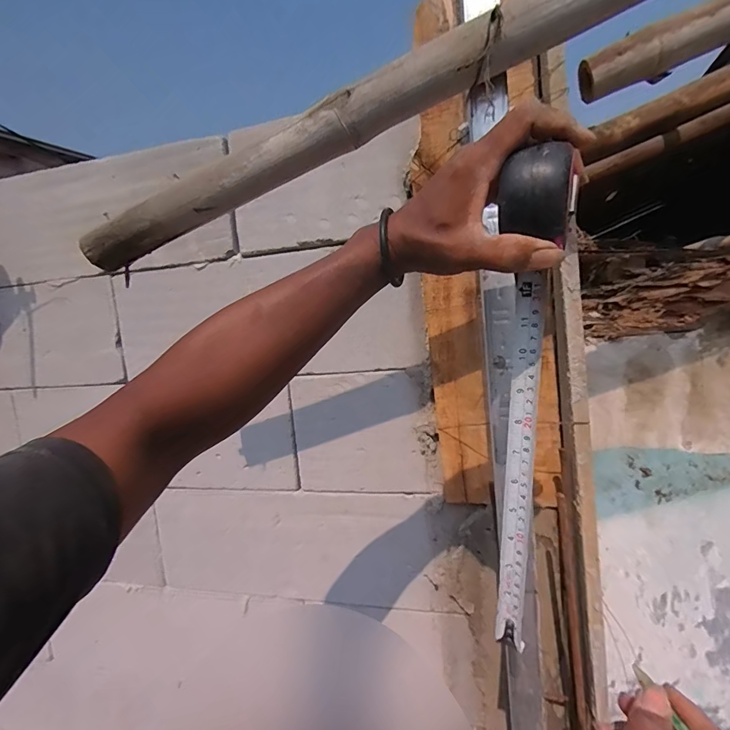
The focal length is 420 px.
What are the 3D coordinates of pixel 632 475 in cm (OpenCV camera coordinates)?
(42.6, 17.6, 66.3)

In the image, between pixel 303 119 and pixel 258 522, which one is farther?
pixel 258 522

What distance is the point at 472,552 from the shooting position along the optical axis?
25.28 inches

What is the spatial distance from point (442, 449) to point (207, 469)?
1.416 feet

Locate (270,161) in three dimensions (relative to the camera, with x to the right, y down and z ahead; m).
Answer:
(-0.088, -0.190, 0.388)

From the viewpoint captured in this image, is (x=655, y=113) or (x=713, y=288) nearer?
(x=713, y=288)

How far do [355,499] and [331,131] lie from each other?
54.4 centimetres

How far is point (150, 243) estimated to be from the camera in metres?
0.44

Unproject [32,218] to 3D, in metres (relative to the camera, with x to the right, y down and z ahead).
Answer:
(-0.592, -0.260, 0.741)

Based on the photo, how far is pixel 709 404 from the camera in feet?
2.06

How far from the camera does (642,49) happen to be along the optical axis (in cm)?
47.8

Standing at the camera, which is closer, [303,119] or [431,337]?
[303,119]

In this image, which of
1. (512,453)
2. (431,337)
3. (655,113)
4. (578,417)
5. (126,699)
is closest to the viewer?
(512,453)

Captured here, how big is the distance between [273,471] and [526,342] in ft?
1.75

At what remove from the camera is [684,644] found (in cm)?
68.4

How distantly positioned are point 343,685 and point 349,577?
0.626 ft

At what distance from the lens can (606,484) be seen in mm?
672

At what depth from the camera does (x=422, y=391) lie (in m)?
0.65

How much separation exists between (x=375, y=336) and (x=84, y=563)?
481mm

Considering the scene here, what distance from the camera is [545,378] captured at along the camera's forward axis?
0.57 meters

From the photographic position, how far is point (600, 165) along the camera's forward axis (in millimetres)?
960

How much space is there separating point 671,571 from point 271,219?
0.86m

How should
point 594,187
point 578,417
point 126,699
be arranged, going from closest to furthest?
point 578,417 < point 126,699 < point 594,187
